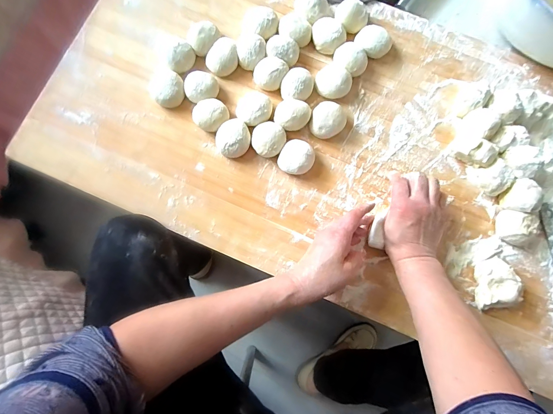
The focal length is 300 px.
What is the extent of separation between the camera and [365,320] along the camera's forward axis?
85.8cm

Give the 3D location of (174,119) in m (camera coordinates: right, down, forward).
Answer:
(-0.162, -0.140, 0.482)

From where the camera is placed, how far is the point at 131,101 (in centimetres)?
48.6

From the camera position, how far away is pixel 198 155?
46.9cm

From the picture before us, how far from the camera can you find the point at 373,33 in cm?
48.4

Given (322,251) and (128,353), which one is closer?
(128,353)

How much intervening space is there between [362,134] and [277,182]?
15.7 centimetres

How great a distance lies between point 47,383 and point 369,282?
1.235ft

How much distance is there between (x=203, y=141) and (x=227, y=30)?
0.197 m

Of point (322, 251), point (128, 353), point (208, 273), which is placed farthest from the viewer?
point (208, 273)

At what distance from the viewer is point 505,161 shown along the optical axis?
0.455 m

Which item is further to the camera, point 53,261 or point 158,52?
point 53,261

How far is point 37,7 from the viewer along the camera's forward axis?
2.086 ft

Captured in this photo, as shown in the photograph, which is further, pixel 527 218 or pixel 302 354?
pixel 302 354

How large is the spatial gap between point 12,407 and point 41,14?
0.768 metres

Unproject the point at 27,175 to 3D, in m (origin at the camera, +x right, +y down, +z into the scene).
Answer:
(-0.648, -0.083, 0.789)

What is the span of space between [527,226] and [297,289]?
346 millimetres

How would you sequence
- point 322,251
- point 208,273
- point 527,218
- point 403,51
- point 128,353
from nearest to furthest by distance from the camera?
point 128,353 → point 322,251 → point 527,218 → point 403,51 → point 208,273

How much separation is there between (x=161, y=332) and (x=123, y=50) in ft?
1.486

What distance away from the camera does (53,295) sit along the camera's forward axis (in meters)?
0.643

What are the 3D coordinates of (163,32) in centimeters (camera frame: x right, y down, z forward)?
(-19.1, -29.4, 51.0)

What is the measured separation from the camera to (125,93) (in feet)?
1.595

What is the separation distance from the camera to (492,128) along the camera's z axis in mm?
447
